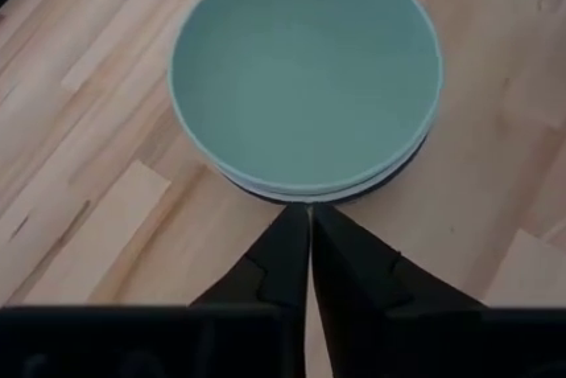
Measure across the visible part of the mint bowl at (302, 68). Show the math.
True size: about 15.1 cm
Opposite edges: (169, 78), (442, 78)
Size in pixels = 442 - 169 = 273 px
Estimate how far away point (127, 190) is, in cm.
35.2
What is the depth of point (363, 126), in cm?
25.4
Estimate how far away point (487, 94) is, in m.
0.33
